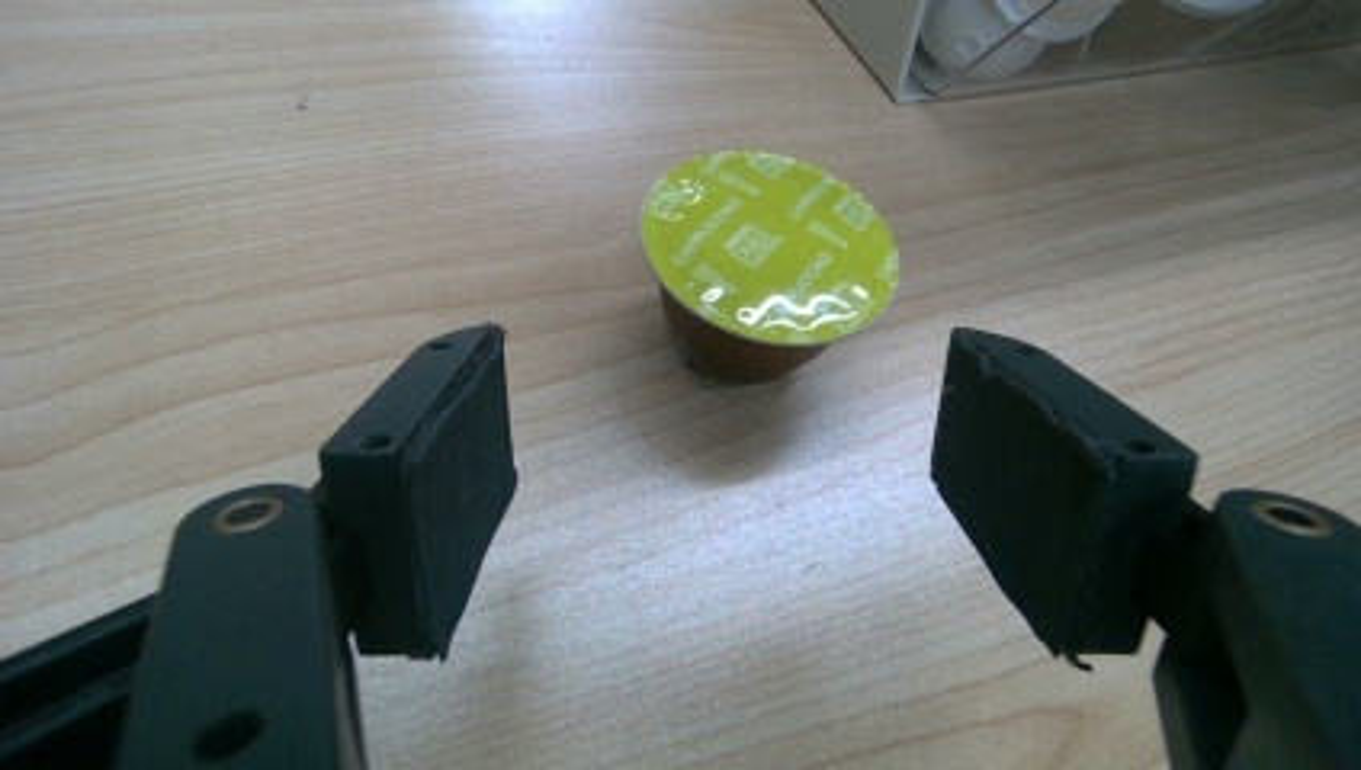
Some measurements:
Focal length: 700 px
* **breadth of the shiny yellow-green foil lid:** 0.053m.
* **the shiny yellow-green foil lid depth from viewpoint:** 0.136m.
